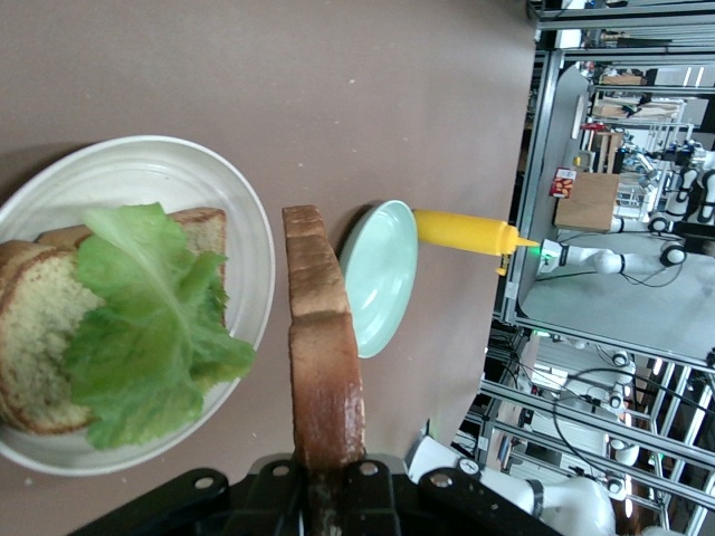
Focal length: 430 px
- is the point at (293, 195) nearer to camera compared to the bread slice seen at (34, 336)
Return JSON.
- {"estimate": false}
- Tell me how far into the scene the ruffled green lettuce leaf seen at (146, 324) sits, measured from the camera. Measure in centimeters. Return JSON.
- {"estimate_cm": 22.0}
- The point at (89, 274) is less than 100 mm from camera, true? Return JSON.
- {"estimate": false}
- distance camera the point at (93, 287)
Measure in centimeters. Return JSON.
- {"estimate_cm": 21.1}
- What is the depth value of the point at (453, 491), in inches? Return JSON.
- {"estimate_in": 4.1}
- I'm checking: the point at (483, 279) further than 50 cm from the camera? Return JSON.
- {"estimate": true}
